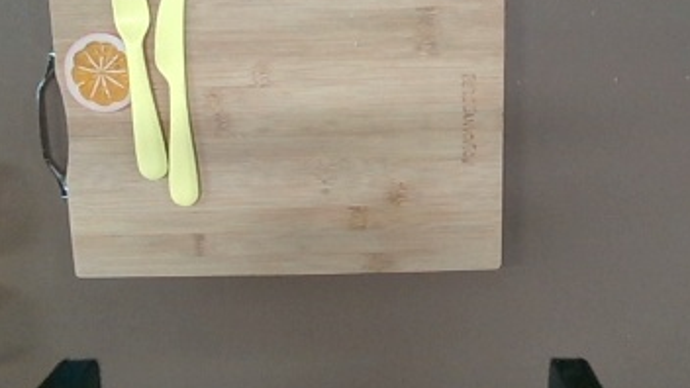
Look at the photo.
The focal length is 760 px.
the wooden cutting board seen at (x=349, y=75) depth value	55.6 cm
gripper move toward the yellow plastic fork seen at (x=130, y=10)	left 16.5 cm, then up 8.5 cm, then forward 38.5 cm
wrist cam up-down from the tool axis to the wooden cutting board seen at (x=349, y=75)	up 3.8 cm
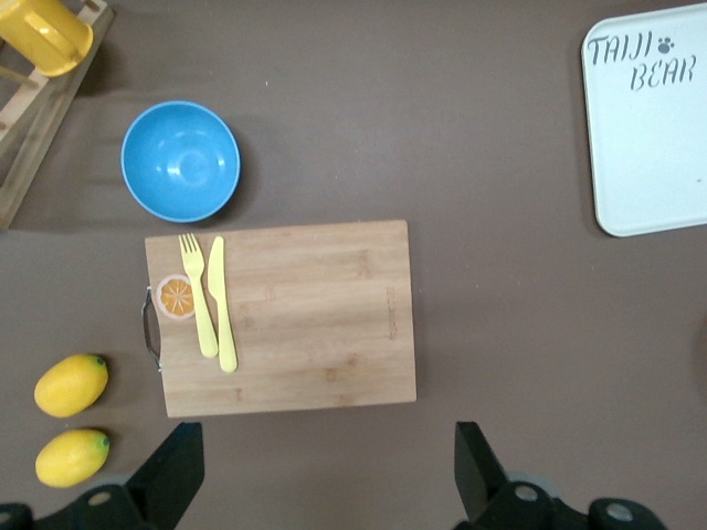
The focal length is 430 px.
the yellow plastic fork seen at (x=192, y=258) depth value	52.8 cm
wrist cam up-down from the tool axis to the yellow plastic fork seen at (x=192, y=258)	up 4.4 cm
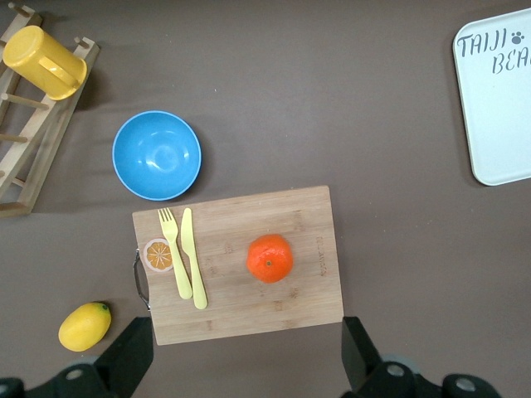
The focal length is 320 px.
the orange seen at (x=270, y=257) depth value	47.8 cm
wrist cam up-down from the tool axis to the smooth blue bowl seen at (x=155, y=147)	up 12.0 cm
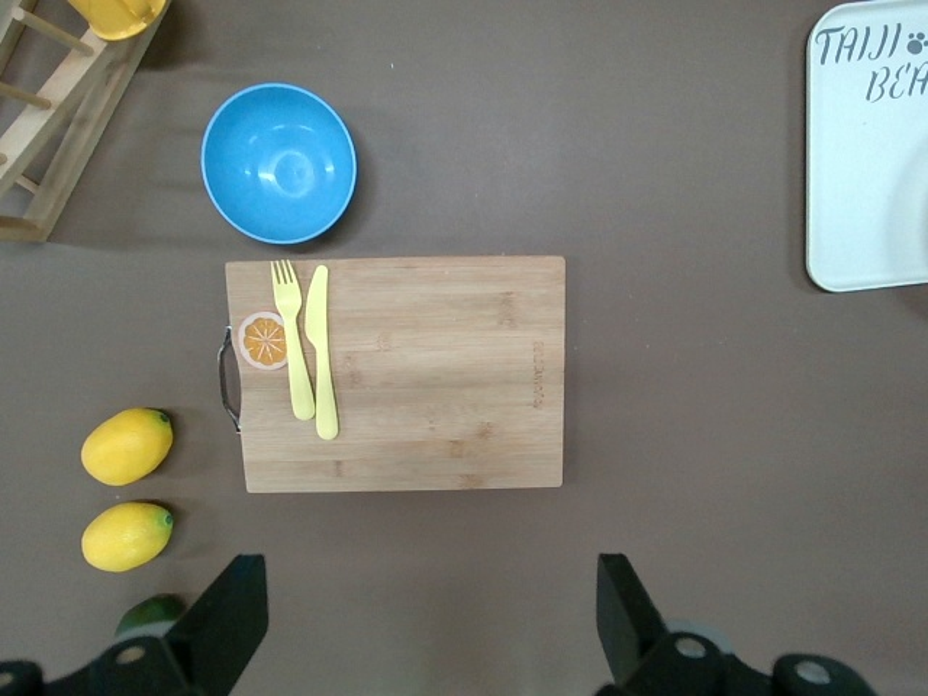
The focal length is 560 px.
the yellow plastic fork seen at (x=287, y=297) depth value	53.8 cm
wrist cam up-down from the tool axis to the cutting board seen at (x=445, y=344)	up 3.8 cm
